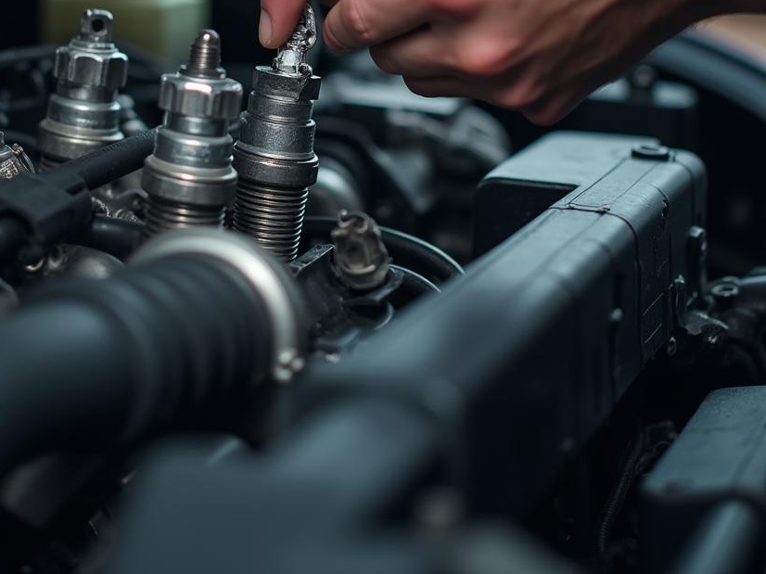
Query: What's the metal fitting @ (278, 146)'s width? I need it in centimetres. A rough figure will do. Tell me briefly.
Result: Around 3 centimeters across.
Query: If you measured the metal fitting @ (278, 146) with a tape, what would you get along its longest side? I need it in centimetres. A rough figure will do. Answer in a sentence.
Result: It's about 9 centimeters long.
